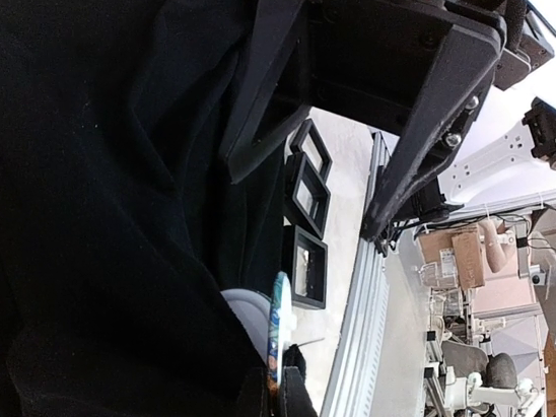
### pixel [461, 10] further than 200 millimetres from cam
no

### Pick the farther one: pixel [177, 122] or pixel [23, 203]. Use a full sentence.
Between pixel [177, 122] and pixel [23, 203], the one lying at greater depth is pixel [177, 122].

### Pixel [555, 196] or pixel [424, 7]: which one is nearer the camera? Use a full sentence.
Comparing pixel [555, 196] with pixel [424, 7], the nearer to the camera is pixel [424, 7].

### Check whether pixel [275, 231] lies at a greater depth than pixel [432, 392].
no

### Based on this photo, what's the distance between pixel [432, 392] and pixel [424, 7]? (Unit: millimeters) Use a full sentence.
Between pixel [432, 392] and pixel [424, 7], the distance is 1038 millimetres.

